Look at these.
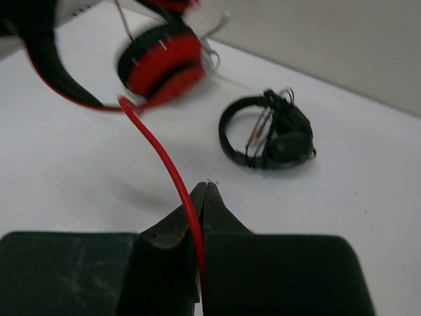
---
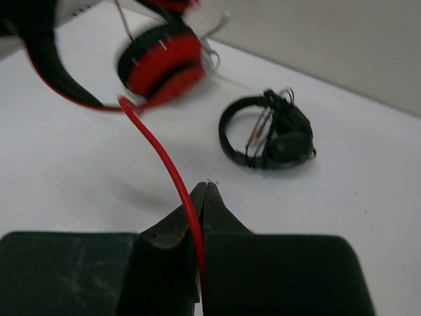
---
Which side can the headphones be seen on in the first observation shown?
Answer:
Right
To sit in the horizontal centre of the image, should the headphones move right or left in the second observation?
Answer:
Left
